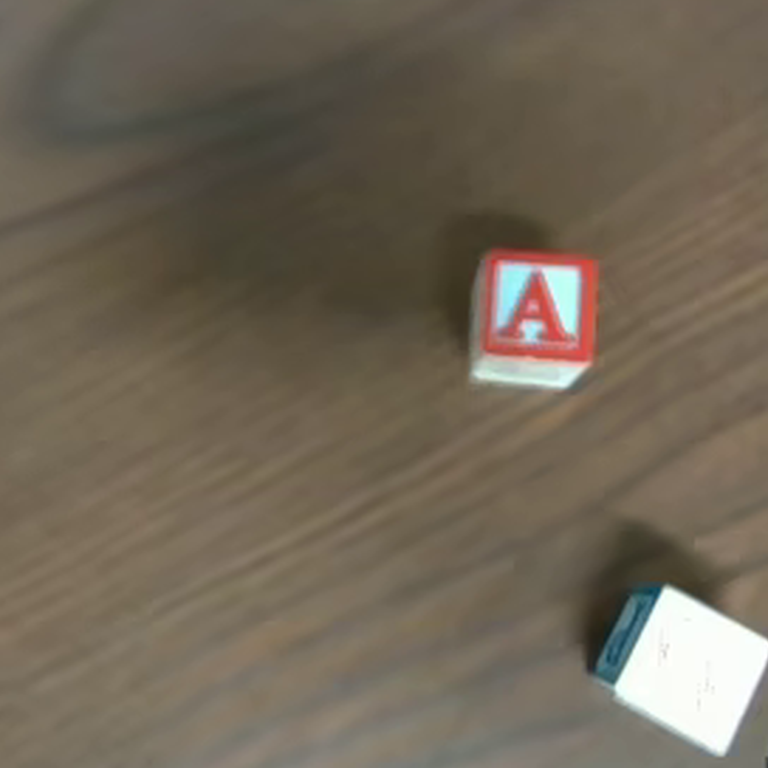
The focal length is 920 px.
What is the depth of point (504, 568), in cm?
26.4
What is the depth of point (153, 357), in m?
0.28
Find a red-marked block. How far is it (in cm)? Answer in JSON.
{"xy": [537, 289], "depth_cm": 24.7}
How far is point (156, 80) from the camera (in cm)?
29.6
